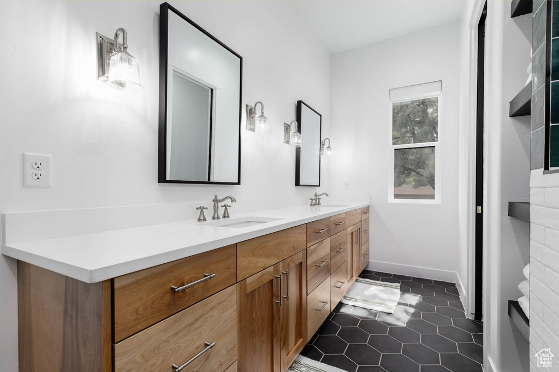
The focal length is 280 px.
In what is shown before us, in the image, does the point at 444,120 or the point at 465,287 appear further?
the point at 444,120

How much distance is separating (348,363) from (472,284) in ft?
4.08

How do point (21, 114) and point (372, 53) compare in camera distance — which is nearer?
point (21, 114)

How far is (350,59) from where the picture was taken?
366 cm

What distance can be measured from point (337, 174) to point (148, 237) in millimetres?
2992

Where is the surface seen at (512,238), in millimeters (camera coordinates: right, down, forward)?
(1060, 241, 1256)

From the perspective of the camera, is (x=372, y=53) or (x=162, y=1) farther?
(x=372, y=53)

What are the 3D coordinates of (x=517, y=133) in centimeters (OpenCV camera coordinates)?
(107, -24, 125)

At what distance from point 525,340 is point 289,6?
3069 millimetres

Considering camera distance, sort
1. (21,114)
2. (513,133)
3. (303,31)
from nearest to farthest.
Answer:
(21,114)
(513,133)
(303,31)

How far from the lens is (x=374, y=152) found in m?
3.46

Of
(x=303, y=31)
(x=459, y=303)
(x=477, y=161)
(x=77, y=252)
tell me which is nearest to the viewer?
(x=77, y=252)

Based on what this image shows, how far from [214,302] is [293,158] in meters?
1.98

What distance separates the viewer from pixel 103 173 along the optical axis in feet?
3.92

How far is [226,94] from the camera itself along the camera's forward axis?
6.12ft

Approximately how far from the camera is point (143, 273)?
0.76 m

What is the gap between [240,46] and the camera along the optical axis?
204cm

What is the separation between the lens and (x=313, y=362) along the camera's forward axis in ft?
5.40

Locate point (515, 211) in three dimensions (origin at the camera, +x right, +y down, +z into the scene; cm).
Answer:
(100, 11, 117)

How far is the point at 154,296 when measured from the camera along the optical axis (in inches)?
31.1

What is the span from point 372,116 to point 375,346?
2.61 metres

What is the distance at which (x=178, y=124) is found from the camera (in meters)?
1.52

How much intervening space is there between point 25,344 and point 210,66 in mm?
1572
